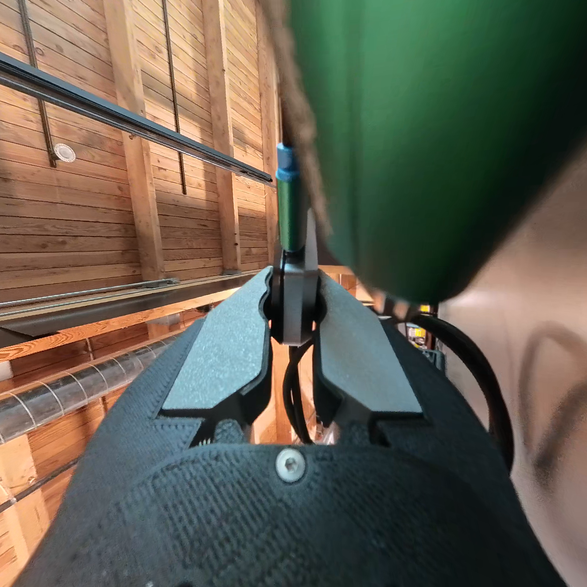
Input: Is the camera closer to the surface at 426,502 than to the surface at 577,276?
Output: yes
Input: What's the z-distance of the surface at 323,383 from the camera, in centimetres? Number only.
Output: 7.1
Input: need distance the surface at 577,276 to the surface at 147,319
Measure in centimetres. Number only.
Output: 186.7
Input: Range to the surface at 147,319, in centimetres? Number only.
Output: 161.5
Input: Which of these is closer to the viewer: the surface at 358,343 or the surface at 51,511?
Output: surface at 358,343
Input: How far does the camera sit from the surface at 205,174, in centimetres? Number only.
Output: 334.3
